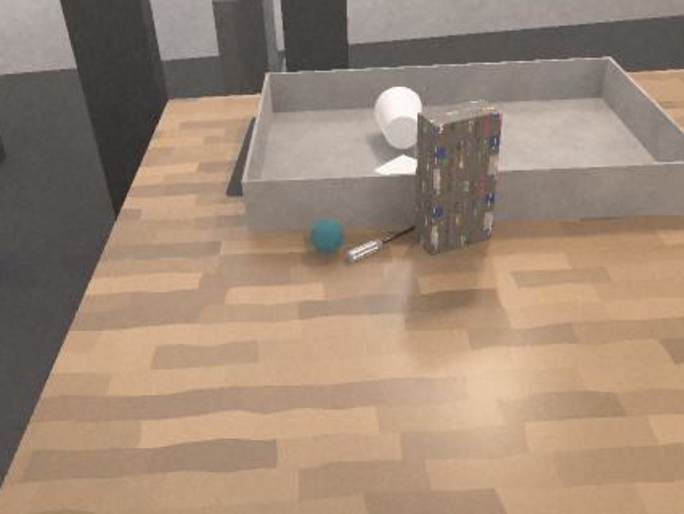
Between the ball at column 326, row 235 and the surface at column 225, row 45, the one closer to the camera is the ball at column 326, row 235.
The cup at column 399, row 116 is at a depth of one hundred five centimetres.
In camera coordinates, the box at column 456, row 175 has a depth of eighty-one centimetres.
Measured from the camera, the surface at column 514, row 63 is one hundred twenty centimetres away.
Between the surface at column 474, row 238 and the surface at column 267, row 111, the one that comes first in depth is the surface at column 474, row 238.
